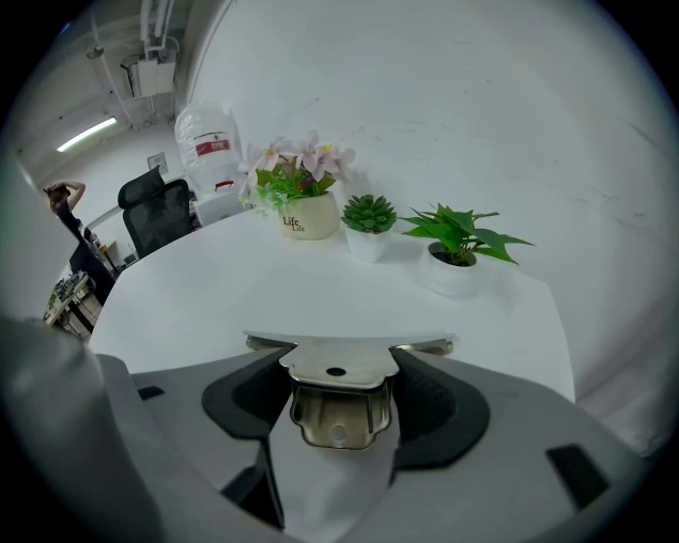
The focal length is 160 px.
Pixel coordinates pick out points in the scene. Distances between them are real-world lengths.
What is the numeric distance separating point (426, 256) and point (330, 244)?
0.542ft

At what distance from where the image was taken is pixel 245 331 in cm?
13.7

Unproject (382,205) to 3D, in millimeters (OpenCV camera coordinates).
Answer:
(54, -83, 191)

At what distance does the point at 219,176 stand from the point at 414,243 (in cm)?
96.1

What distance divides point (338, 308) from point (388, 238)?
0.369 feet

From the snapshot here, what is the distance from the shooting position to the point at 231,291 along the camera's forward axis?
0.199 m

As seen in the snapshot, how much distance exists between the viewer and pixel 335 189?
1.341 feet

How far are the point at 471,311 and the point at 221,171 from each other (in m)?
1.068

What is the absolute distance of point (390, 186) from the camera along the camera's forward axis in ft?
1.018

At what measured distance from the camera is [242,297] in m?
0.187

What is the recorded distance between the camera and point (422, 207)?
288 mm

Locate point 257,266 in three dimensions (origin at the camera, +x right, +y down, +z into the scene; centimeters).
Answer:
(-13.3, -0.8, 24.5)

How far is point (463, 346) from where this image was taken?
113 millimetres

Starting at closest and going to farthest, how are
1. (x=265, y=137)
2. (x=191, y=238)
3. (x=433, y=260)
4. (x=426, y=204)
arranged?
1. (x=433, y=260)
2. (x=426, y=204)
3. (x=191, y=238)
4. (x=265, y=137)

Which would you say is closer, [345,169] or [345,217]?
[345,217]

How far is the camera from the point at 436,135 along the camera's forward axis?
0.665 feet

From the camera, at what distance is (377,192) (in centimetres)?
33.7

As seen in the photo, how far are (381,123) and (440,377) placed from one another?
395 millimetres

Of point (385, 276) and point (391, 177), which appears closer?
point (385, 276)

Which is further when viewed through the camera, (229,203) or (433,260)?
(229,203)

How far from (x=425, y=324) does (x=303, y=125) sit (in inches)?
21.54

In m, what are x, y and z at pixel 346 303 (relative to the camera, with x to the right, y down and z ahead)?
(0.008, 0.034, 0.170)

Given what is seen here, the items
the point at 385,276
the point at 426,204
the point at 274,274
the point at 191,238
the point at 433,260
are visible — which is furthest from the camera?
the point at 191,238
